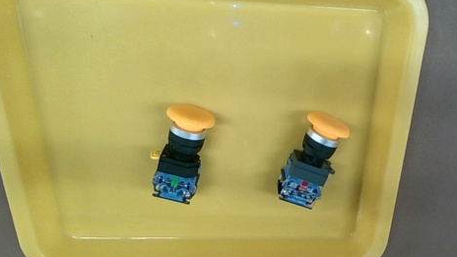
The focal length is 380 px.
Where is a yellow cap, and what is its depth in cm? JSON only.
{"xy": [192, 119], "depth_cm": 30.0}
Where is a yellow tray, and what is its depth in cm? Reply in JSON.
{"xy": [87, 41], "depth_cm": 29.6}
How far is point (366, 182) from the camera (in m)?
0.364
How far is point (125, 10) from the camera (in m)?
0.291
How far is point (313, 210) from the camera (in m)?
0.376
